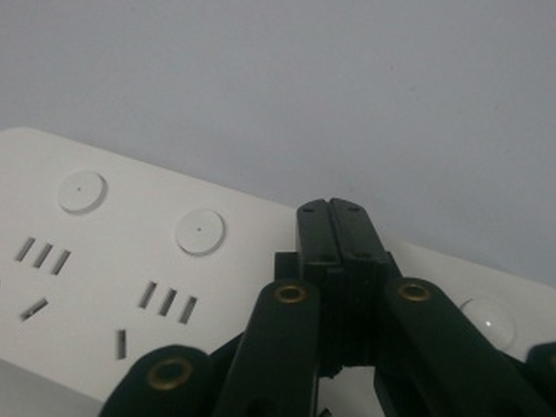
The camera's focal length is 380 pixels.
- depth of the spot at [87, 351]: 10.0 cm
- the spot at [169, 158] to the spot at [119, 145] straight line: 2.4 cm
- lens-to-spot at [370, 277] distance: 7.0 cm
